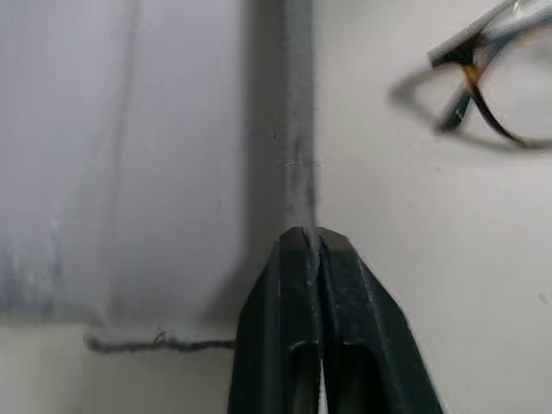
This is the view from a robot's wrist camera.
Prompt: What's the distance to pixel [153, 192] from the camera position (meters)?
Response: 0.125

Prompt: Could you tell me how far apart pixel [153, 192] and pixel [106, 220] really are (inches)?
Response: 0.8

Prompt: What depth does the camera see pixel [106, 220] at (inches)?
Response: 4.8

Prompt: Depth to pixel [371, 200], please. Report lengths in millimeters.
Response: 113

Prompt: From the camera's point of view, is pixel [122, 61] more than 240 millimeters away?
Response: Nope.

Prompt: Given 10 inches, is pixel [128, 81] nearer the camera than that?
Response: Yep.

